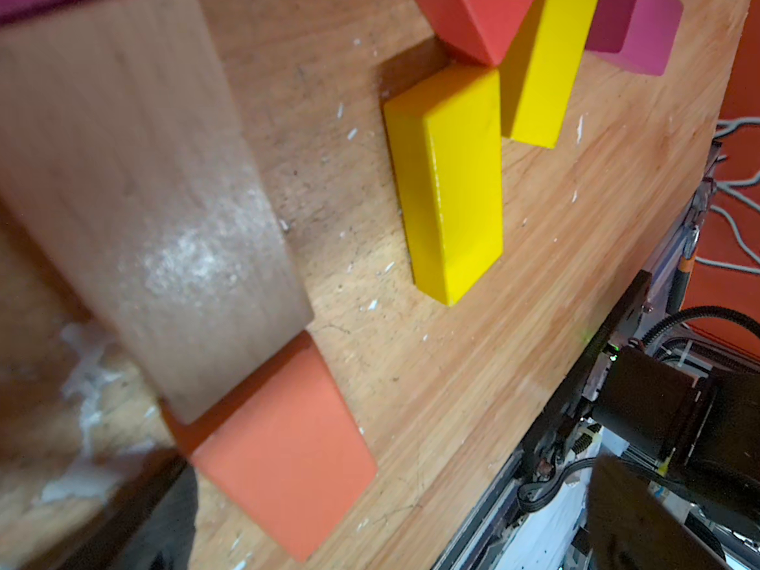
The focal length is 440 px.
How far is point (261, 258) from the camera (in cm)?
7.4
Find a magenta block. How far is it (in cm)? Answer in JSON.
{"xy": [637, 17], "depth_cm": 15.6}
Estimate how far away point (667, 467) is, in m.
0.291
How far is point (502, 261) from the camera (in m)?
0.175
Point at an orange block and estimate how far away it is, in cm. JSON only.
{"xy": [278, 446], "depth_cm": 9.4}
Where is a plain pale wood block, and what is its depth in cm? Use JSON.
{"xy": [83, 103], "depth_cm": 5.1}
